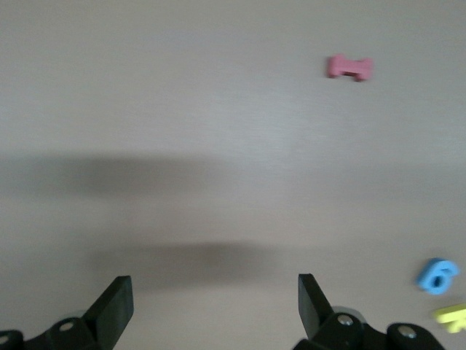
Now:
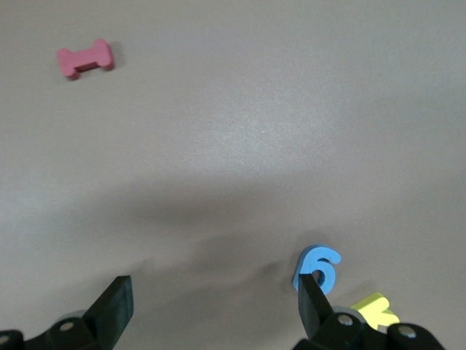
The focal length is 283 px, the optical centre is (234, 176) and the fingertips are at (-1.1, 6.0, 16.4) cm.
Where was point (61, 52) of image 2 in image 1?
[338, 56]
